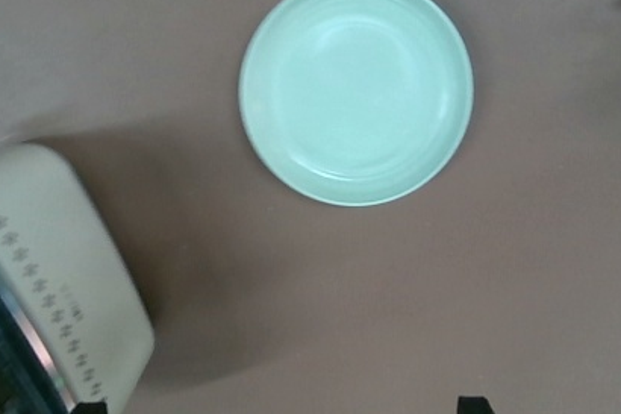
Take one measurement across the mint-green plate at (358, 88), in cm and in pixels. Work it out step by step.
Actual size ~ 20.1 cm
Edge pixels: (240, 90), (471, 90)
Size in pixels = 471 - 240 = 231 px
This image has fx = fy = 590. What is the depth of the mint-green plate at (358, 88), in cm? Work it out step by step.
Distance = focal length * actual size / size in pixels = 590 * 20.1 / 231 = 51.3 cm
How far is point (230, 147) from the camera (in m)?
0.55
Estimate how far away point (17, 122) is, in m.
0.54
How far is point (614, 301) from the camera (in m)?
0.59
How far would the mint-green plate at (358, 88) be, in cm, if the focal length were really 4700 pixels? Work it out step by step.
Distance = focal length * actual size / size in pixels = 4700 * 20.1 / 231 = 409.0 cm
